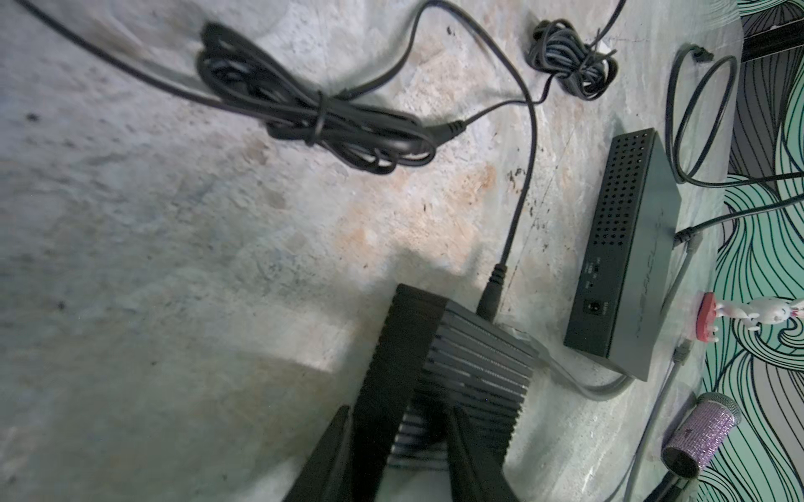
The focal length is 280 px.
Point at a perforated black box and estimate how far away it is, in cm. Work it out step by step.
Location: (612, 330)
Edge pixels: (604, 365), (658, 138)
Span in pixels = √((658 − 604)² + (365 − 138)²) = 233 px
True span ≈ 15.8 cm
Depth = focal length × true span ÷ span in pixels = 280 × 15.8 ÷ 233 = 19.0 cm
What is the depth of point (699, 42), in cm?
34.8
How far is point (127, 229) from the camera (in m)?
0.067
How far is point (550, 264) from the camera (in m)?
0.180
